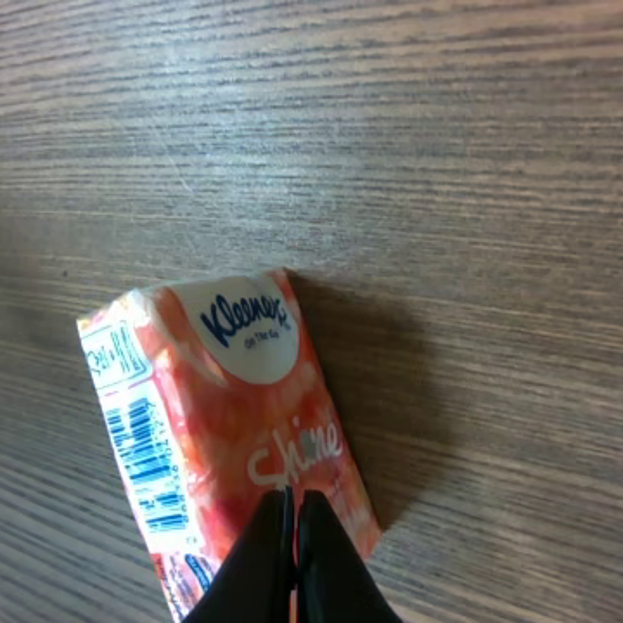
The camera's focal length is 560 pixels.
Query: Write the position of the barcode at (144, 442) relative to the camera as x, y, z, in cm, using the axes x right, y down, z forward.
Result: (-2.7, 2.4, 10.3)
